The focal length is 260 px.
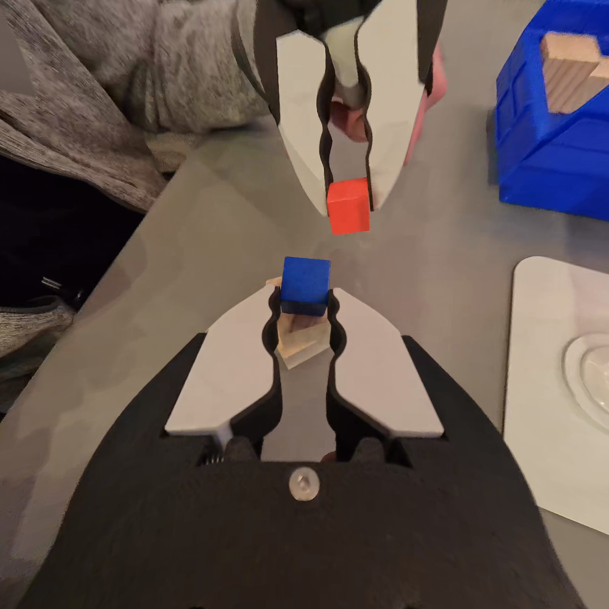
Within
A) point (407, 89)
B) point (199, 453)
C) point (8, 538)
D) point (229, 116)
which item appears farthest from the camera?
point (229, 116)

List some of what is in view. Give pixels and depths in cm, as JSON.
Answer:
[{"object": "blue bin", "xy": [543, 148], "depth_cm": 23.2}, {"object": "red cube", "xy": [348, 207], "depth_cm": 13.0}, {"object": "slightly larger blue cube", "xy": [305, 283], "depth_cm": 13.4}]

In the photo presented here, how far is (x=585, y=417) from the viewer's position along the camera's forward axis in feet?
0.686

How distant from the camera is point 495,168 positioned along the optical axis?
1.056ft

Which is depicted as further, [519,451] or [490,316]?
[490,316]

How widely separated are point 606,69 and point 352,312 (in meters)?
0.450

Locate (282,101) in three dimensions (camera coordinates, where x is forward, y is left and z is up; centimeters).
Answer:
(13.7, 1.2, 10.9)

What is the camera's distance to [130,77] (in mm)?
304

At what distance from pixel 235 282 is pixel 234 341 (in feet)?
0.606

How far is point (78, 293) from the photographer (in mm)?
278

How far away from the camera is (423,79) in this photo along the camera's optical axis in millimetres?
117

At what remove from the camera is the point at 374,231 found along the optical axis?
28.8 centimetres

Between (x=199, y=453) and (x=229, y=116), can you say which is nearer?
(x=199, y=453)

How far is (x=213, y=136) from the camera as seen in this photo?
35.1 centimetres

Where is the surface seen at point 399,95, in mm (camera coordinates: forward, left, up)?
(120, -45, 98)

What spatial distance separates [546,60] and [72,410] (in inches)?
23.23

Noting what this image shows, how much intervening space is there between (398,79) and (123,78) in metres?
0.350

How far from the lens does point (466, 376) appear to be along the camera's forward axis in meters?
0.226
